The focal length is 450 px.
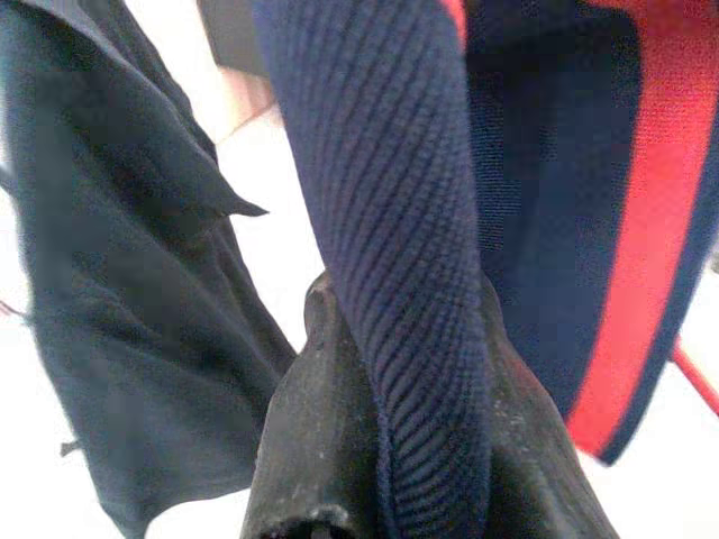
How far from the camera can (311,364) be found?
0.063 meters

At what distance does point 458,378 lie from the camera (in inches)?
2.10

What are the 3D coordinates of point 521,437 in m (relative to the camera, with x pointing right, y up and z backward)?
(0.020, -0.020, -0.056)

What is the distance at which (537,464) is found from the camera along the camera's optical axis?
0.175ft

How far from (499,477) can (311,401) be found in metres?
0.025

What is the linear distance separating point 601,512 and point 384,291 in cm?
3.7

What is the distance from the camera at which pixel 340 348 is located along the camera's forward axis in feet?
0.207

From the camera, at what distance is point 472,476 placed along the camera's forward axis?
5.4 centimetres

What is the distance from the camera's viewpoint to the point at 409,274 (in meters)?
0.053

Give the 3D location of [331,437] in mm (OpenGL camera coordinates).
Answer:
(-3, -20, -54)

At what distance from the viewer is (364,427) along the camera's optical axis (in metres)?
0.056

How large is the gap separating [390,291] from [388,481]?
2.3 cm

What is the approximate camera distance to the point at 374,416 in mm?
58

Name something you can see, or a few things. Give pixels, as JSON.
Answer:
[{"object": "ribbed navy fabric band", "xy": [420, 325]}]

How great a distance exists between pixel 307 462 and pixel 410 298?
22 millimetres
